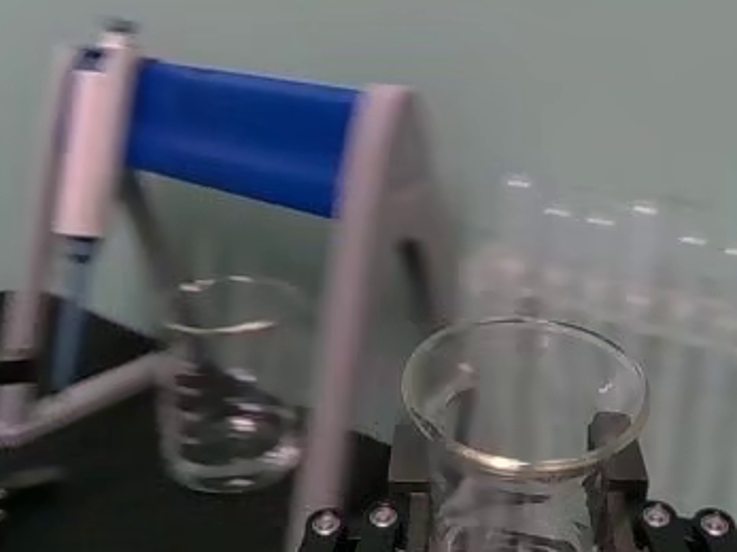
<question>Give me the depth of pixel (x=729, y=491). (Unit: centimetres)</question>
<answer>About 44.5 cm.</answer>
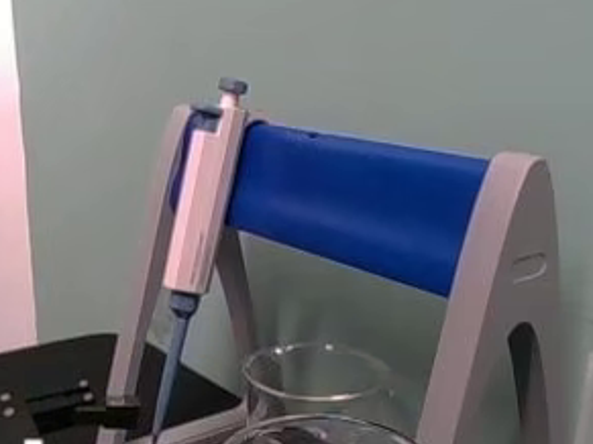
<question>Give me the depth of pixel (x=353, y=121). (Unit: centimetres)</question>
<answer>About 57.9 cm.</answer>
